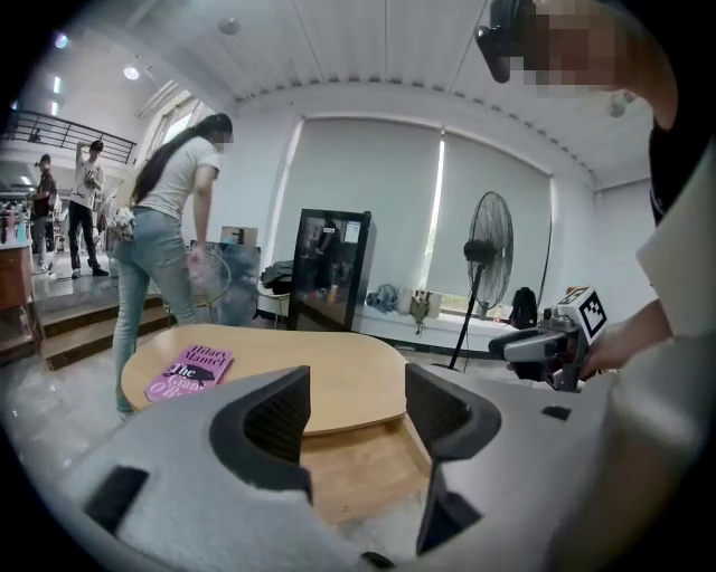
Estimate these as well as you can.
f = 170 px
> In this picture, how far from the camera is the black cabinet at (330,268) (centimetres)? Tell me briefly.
The camera is separated from the black cabinet at (330,268) by 86.3 cm.
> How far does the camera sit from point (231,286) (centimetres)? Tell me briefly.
The range from the camera to point (231,286) is 132.1 cm.
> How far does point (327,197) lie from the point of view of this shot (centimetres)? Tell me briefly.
From where the picture was taken, point (327,197) is about 177.3 cm away.
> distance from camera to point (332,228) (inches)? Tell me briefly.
Point (332,228) sits 32.9 in from the camera.
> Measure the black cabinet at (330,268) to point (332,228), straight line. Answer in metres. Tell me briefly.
The distance separating the black cabinet at (330,268) and point (332,228) is roughly 0.208 m.
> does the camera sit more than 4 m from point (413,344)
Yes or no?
No
